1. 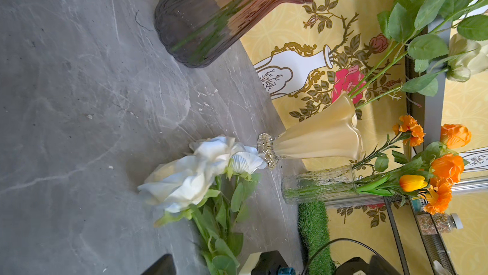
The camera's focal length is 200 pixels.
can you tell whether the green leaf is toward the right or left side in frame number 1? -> Right
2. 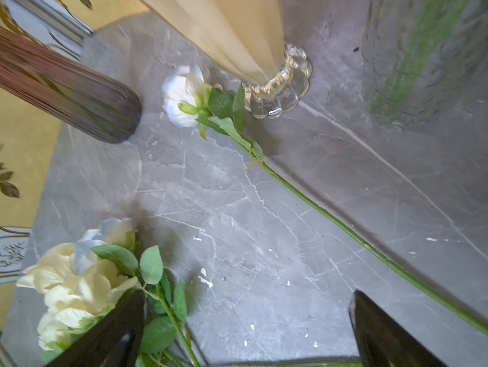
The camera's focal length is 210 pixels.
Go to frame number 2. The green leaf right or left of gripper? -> Left
